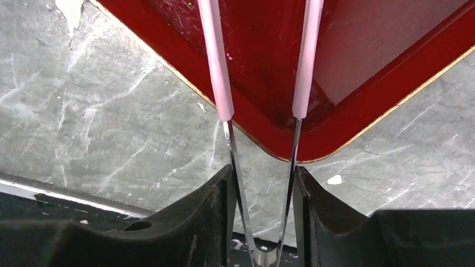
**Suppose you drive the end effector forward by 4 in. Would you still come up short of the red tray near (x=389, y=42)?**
nope

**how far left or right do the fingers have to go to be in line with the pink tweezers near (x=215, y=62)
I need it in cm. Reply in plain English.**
The off-center distance of the pink tweezers near (x=215, y=62) from the gripper centerline is 1.9 cm left.

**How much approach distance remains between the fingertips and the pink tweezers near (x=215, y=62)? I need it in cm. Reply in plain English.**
Projected onto the approach axis, the distance from the fingertips to the pink tweezers near (x=215, y=62) comes to 1.4 cm.

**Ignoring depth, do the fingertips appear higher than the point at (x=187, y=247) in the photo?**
Yep.

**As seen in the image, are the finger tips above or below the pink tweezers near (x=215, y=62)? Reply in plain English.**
In the image, the finger tips are below the pink tweezers near (x=215, y=62).

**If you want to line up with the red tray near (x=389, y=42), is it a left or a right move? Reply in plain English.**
Compared with the jaws, the red tray near (x=389, y=42) is off to the right.

